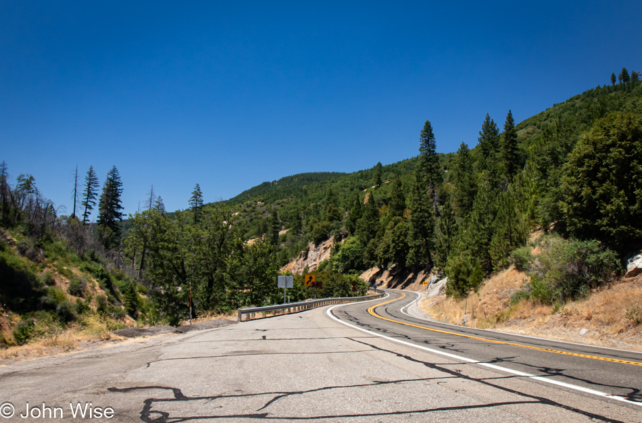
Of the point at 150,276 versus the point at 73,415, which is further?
the point at 150,276

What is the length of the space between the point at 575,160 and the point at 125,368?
19658mm

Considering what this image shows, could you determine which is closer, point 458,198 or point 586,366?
point 586,366

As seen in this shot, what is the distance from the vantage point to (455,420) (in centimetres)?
370

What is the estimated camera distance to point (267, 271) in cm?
3828

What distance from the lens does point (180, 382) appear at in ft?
17.4

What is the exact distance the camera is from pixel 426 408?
13.3ft

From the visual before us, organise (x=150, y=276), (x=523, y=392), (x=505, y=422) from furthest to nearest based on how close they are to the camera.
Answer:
(x=150, y=276)
(x=523, y=392)
(x=505, y=422)

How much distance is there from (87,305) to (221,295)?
11030mm

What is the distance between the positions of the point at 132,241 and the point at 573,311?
3272 cm

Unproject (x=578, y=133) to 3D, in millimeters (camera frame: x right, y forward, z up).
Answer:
(20980, 28359, 6352)

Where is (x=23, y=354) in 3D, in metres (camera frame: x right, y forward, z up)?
(-6.59, 7.72, -3.17)

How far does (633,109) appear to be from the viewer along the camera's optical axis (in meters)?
24.2

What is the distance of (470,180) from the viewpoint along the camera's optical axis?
75.0 m

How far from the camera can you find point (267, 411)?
4.01 m

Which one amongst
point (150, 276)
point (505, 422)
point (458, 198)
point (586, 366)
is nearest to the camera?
point (505, 422)

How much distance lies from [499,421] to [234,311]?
21261mm

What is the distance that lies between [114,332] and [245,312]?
7.85m

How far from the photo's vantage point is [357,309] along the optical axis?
2919cm

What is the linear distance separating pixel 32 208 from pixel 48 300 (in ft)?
40.0

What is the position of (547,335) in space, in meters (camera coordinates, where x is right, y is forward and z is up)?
(8.56, 13.20, -4.70)

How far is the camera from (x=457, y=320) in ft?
75.6

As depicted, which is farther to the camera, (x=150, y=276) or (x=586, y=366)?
(x=150, y=276)
